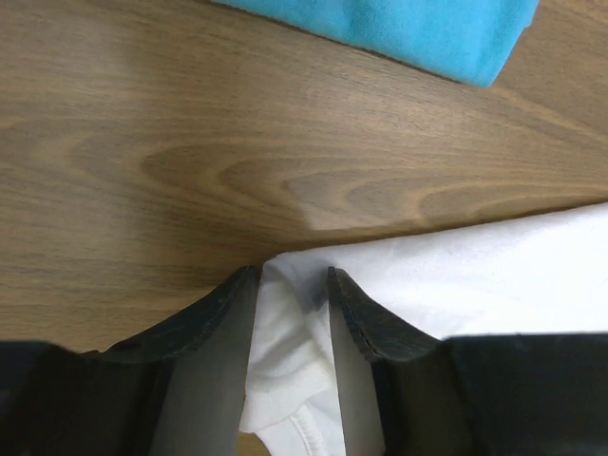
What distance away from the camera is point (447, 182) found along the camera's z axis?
163mm

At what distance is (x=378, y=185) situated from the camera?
15.3 centimetres

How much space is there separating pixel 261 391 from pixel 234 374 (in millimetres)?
70

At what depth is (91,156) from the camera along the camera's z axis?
11.8cm

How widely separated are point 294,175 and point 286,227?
2.1 cm

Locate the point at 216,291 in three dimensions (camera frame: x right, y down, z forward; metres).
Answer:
(-0.028, 0.018, 0.114)

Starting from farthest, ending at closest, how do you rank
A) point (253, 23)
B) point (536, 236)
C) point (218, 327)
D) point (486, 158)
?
point (536, 236), point (486, 158), point (253, 23), point (218, 327)

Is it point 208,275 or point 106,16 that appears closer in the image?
point 106,16

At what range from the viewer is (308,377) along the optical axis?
0.177m

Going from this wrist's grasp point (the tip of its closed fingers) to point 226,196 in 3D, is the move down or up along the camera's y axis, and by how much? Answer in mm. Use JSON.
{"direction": "up", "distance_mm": 30}

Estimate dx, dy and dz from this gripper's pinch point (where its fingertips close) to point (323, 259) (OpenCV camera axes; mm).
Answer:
(13, -5, 5)

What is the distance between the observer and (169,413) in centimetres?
5.9

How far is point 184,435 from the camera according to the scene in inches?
2.72

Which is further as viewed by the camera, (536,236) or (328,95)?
(536,236)

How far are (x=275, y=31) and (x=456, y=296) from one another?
144 mm

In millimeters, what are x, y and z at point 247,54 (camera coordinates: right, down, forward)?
(-19, -58, 120)

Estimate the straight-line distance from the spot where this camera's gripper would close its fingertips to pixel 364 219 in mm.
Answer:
38

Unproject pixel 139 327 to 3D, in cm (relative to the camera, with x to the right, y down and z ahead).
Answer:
(-6.7, 3.7, 14.8)

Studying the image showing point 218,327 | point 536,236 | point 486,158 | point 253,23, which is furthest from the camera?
point 536,236

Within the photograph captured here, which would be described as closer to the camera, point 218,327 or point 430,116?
point 218,327

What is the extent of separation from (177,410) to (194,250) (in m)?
0.086

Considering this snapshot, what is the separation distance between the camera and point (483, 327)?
0.200 meters

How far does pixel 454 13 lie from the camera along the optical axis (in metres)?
0.119

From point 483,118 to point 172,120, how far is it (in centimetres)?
12.3

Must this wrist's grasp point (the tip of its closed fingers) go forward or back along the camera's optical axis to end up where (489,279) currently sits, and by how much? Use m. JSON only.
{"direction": "forward", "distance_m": 0.038}

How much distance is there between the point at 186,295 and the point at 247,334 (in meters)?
0.034

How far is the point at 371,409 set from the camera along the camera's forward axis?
0.193 ft
